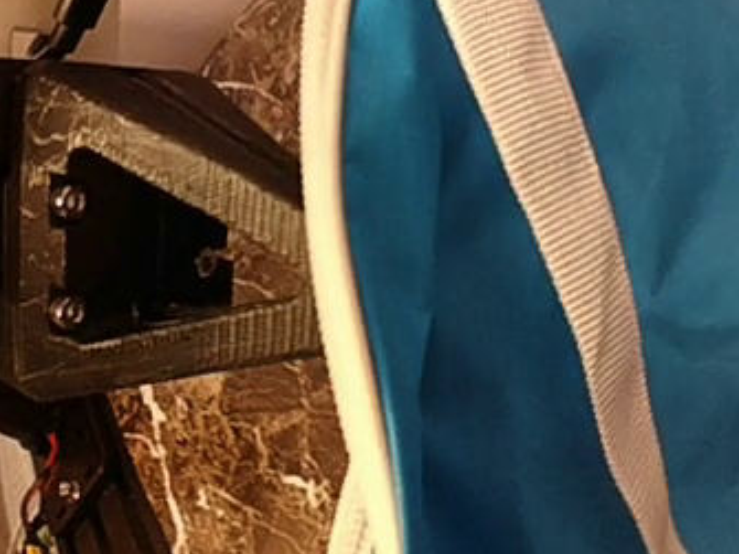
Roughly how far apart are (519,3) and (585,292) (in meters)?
0.044

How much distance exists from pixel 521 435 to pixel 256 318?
57 mm

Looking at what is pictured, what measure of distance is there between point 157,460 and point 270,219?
1.006 ft

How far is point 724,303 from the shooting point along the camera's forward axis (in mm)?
194

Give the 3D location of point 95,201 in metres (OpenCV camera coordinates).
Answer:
(-0.052, -0.014, 0.137)

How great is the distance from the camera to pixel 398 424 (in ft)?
0.323

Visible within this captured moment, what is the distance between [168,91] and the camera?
5.78 inches

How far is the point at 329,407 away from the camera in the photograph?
0.321 meters

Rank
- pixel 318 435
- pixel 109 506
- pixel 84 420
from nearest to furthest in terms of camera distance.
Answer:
pixel 318 435
pixel 109 506
pixel 84 420

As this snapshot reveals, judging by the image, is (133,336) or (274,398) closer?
(133,336)

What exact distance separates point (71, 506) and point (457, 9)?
400mm

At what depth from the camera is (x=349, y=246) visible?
0.105m

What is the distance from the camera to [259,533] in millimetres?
316

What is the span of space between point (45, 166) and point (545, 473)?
114 mm

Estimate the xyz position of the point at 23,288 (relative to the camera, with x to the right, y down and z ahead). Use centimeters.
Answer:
(-6.7, 0.3, 13.6)

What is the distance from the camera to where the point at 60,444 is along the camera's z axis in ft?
1.468

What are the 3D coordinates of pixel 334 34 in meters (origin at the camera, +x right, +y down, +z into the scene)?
(-0.005, -0.034, 0.103)

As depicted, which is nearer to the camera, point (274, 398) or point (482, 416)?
point (482, 416)

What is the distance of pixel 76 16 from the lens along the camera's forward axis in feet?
0.502

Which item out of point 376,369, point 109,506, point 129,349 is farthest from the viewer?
point 109,506

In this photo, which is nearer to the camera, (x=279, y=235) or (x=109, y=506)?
(x=279, y=235)

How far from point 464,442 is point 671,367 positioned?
0.283 ft

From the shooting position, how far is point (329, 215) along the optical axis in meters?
0.101
